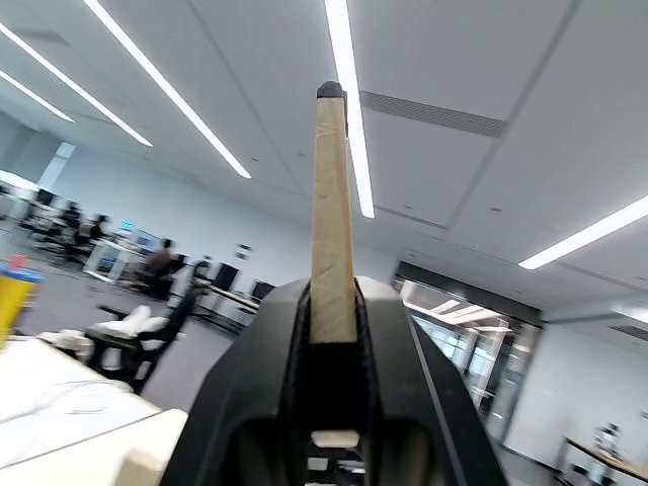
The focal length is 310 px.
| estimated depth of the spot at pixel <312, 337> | 0.076 m |
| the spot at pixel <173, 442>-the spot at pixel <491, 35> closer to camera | the spot at pixel <173, 442> |
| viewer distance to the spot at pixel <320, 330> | 0.077 m |
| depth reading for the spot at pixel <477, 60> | 1.693 m |
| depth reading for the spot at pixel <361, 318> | 0.073 m |
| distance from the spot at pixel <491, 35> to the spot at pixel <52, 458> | 2.220 m |
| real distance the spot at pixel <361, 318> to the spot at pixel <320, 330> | 0.011 m |
